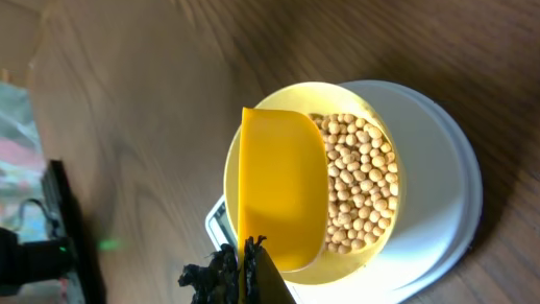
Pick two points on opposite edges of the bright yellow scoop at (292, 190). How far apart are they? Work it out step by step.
Real span ≈ 3.1 cm
Endpoints: (238, 189), (326, 191)
Span in pixels = √((326 − 238)² + (191 − 189)²) = 88 px
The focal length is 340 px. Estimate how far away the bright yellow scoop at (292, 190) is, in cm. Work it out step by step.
Distance from the camera = focal length × real span / span in pixels = 340 × 3.1 / 88 = 12.0 cm
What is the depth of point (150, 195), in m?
0.442
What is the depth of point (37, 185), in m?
1.163
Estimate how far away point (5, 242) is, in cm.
46.4
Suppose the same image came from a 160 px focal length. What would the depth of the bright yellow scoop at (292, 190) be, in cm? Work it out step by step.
Distance from the camera = focal length × real span / span in pixels = 160 × 3.1 / 88 = 5.6 cm
